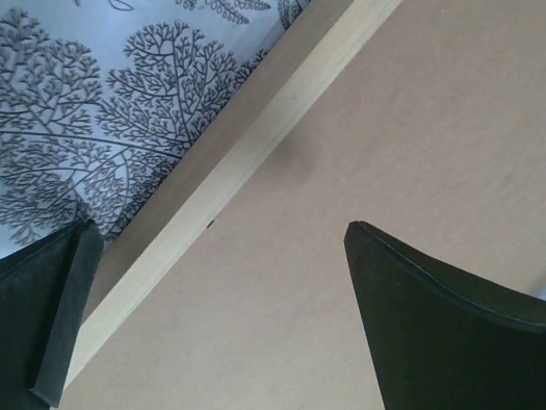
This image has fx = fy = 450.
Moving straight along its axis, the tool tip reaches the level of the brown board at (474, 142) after 63mm.
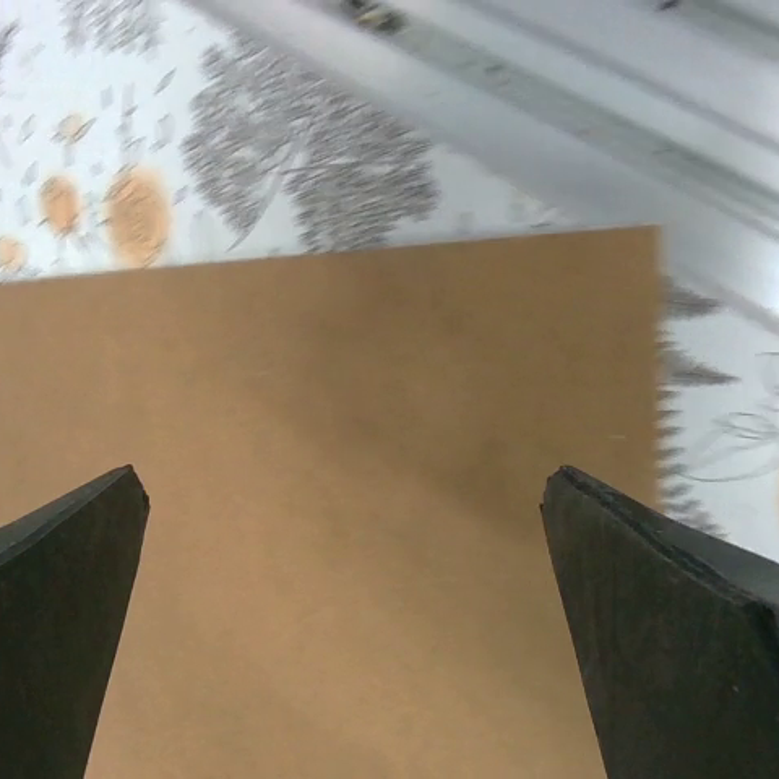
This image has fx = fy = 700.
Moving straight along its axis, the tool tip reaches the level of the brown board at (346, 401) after 64mm.
